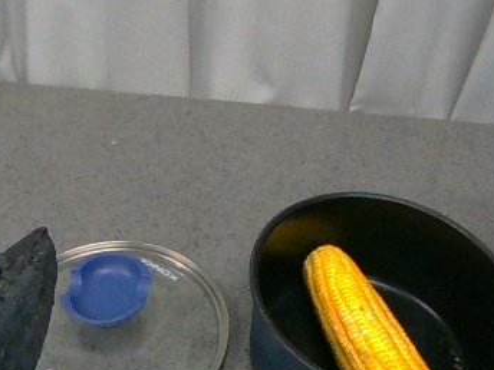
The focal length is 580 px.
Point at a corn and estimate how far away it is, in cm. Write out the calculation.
Pixel: (376, 354)
Edges: (333, 353), (392, 314)
Span in pixels = sqrt((392 - 333)^2 + (353 - 314)^2) = 71 px
Physical span: about 4.5 cm
Distance from the camera = focal length * physical span / span in pixels = 580 * 4.5 / 71 = 36.8 cm
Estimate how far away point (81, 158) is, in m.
0.598
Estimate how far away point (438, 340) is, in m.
0.418
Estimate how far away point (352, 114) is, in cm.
70.6
